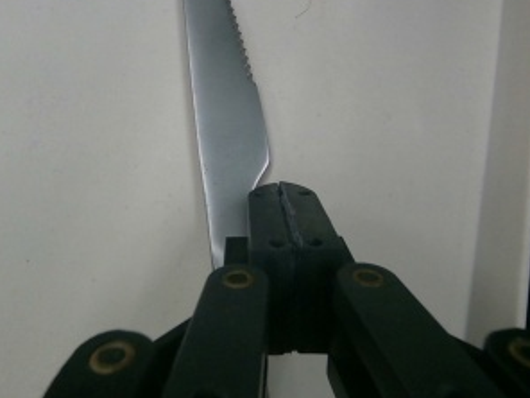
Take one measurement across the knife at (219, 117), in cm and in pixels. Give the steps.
Real size ≈ 2.2 cm
Endpoints: (195, 120), (262, 112)
Size in pixels = √((262 - 195)² + (120 - 112)²) = 67 px
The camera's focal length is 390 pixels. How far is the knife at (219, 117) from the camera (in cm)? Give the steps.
Depth = focal length × real size / size in pixels = 390 × 2.2 / 67 = 12.8 cm
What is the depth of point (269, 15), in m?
0.134
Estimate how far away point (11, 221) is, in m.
0.111
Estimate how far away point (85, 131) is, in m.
0.119
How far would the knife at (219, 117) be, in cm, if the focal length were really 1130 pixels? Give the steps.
Depth = focal length × real size / size in pixels = 1130 × 2.2 / 67 = 37.1 cm
